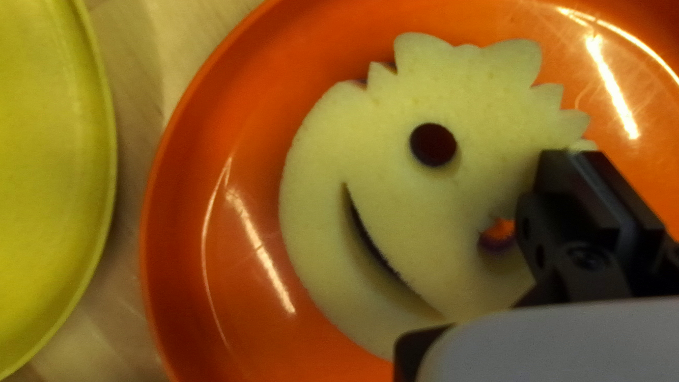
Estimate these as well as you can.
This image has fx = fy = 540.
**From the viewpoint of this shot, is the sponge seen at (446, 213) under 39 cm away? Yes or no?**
yes

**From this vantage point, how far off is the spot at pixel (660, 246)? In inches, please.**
5 in

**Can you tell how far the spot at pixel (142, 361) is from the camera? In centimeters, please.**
24 cm

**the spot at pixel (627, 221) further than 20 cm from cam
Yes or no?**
no

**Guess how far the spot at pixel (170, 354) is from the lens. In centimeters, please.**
21 cm

